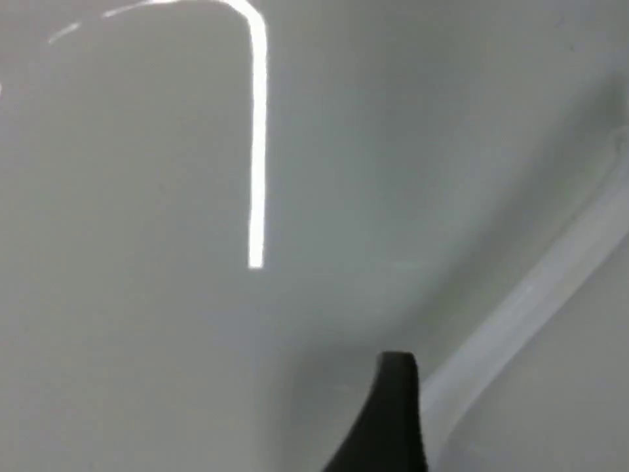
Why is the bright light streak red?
It isn't red; the bright streak is white.
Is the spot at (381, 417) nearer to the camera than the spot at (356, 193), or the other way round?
The spot at (381, 417).
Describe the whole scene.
A shiny pale grey surface fills most of the view, with a bright curved streak of reflected light at the upper left. A whitish band or ridge runs diagonally up the right side, with a soft shadow beside it. A dark, blurry gripper tip pokes in from the bottom edge.
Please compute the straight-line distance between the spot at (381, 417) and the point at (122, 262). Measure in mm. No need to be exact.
102 mm.
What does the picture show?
A blurry close-up of a smooth, glossy grey-white surface with a bright light reflection, a pale diagonal band, and a dark gripper tip at the bottom.
